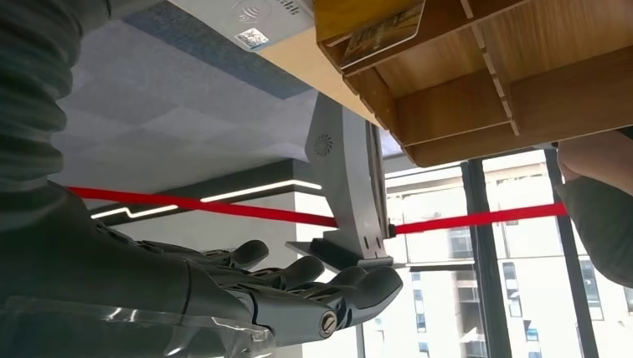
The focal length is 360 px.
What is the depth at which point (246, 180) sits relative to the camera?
3.616m

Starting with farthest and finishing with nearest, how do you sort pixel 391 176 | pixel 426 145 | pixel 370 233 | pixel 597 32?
pixel 391 176 → pixel 370 233 → pixel 426 145 → pixel 597 32

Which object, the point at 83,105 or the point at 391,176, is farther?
the point at 391,176

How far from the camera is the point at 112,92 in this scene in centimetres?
199.0

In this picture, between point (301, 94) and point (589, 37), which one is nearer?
point (589, 37)

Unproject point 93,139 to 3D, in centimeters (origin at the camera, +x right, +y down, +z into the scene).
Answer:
(-163.7, -29.2, 258.3)

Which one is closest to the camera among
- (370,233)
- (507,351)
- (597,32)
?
(597,32)

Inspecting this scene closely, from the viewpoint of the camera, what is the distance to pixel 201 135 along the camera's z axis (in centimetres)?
267.0

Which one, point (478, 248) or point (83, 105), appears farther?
point (478, 248)

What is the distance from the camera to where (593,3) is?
0.263 meters

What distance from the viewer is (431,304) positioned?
349.8 centimetres

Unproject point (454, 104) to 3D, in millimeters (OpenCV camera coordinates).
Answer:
(126, -69, 334)

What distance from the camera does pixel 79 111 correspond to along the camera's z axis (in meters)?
2.173

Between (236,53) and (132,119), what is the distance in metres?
1.031

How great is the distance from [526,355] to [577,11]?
3558 mm

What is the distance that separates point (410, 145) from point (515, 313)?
3.398 m

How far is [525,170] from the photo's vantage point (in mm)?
3336

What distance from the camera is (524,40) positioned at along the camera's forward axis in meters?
0.294

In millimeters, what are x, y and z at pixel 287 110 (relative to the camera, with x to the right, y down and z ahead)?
(-194, -452, 2402)

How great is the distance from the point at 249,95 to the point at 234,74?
25.3 cm

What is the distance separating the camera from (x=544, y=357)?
9.746 feet

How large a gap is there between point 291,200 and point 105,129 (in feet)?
5.258

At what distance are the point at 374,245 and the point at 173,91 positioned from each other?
1.427 m
